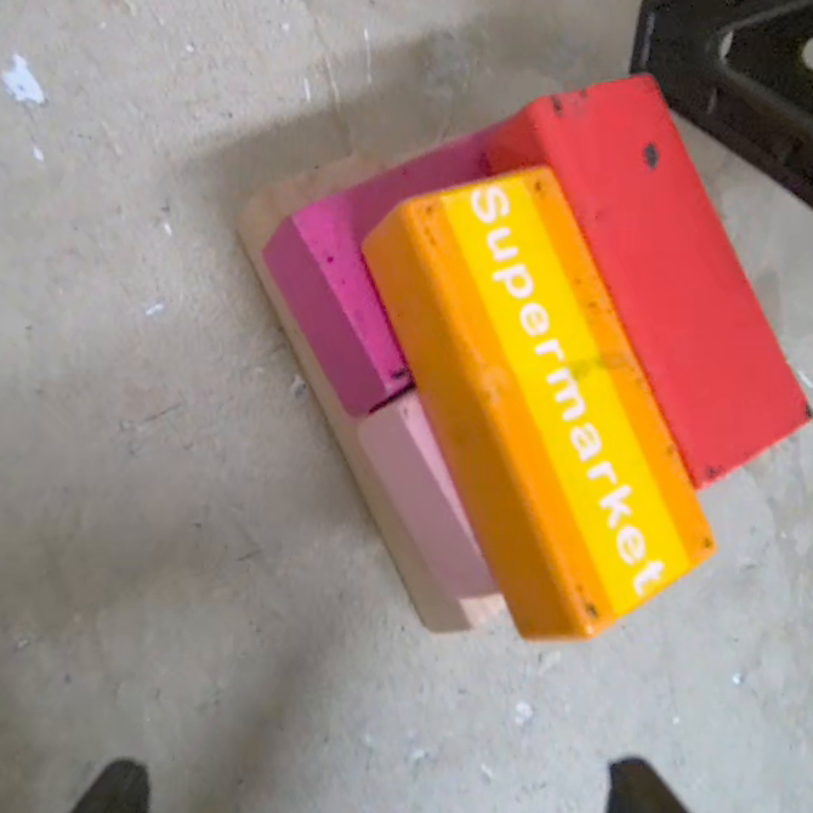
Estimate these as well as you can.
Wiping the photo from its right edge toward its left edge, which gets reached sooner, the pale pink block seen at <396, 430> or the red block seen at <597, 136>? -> The red block.
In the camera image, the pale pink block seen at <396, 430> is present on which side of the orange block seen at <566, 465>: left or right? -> Left.
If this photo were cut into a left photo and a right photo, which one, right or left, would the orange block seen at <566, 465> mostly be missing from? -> Left.
